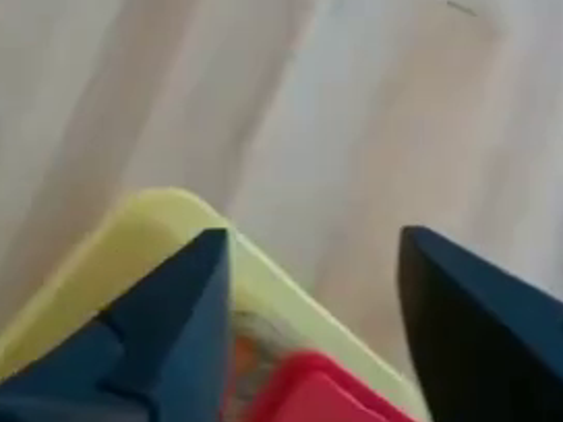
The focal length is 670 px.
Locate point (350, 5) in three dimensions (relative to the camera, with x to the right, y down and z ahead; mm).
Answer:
(30, -88, 284)

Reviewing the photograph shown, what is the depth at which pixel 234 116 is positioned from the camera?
26.9 cm

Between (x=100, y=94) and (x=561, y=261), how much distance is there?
8.53 inches

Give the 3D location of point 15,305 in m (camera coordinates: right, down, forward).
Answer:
(-0.096, 0.034, 0.245)

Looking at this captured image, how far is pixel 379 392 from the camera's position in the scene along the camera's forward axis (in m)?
0.207

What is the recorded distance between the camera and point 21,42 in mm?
245

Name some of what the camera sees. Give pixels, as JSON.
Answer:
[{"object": "yellow basket", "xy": [94, 296]}]

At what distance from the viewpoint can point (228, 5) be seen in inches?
10.55

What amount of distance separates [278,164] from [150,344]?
0.208m

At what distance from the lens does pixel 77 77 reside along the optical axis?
25.1cm

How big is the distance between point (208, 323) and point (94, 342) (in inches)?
0.65

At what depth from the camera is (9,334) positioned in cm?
18.8

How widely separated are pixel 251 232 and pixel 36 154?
0.088 m

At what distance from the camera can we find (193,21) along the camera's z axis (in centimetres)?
26.4

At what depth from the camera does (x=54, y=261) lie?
0.249 metres

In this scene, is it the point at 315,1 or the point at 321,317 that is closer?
the point at 321,317

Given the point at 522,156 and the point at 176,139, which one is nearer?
the point at 176,139

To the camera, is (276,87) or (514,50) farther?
(514,50)
